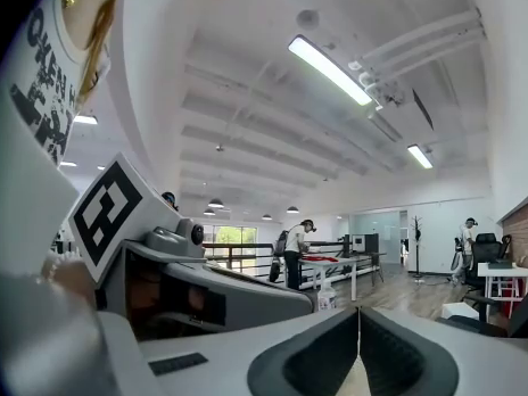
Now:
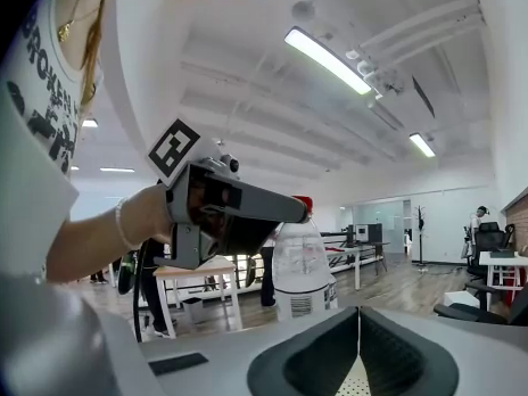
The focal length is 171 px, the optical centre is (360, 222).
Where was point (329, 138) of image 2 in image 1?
[328, 147]
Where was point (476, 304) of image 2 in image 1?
[475, 316]
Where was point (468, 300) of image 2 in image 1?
[466, 312]
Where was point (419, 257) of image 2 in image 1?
[415, 268]
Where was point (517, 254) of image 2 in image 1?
[515, 265]
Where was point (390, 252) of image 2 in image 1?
[387, 262]
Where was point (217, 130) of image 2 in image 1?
[217, 135]
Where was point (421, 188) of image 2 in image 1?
[418, 199]
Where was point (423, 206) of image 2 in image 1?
[420, 217]
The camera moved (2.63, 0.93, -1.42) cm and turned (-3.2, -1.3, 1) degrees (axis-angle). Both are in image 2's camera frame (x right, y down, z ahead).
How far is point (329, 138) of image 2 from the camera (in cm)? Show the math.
In image 1: (328, 147)
Lens distortion: too large to triangulate
Depth ≈ 438.7 cm
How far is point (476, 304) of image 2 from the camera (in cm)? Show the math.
In image 1: (475, 316)
Lens distortion: too large to triangulate
Depth ≈ 153.0 cm
